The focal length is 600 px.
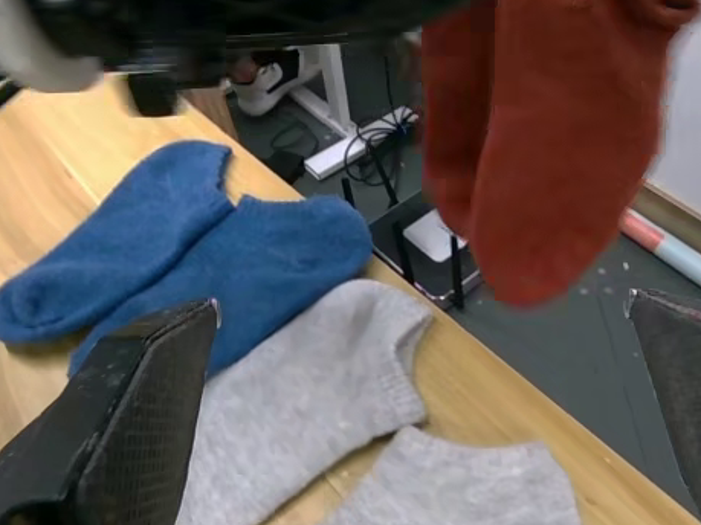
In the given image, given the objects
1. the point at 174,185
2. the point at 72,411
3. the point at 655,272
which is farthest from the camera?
the point at 655,272

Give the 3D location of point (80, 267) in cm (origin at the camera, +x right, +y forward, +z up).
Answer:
(-15.4, 34.3, -0.3)

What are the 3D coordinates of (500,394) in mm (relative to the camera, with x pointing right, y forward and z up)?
(71, 280, -62)

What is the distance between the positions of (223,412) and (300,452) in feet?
0.138

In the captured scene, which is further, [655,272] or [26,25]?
[655,272]

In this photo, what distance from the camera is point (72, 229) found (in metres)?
0.389

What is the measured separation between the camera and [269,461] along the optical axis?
0.263m

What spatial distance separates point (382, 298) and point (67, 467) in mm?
253

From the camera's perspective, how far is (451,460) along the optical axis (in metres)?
0.258

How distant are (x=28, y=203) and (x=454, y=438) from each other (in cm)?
32.7

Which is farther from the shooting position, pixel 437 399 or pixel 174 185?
pixel 174 185

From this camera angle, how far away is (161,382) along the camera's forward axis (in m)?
0.079

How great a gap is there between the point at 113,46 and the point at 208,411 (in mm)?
181

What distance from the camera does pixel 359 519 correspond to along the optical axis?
0.817ft

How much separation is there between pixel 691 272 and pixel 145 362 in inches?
44.80

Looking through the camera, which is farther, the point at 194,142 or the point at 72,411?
the point at 194,142

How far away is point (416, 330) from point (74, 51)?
20.0 cm

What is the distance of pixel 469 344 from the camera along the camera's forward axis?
29.6cm

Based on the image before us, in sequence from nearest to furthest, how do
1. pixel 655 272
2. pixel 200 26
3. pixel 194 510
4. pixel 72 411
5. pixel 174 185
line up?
pixel 72 411 < pixel 200 26 < pixel 194 510 < pixel 174 185 < pixel 655 272

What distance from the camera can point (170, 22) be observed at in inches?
5.38

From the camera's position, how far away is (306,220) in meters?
0.345

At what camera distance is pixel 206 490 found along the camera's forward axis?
0.845 ft

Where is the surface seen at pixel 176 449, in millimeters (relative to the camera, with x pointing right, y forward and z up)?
(-25, 86, -26)
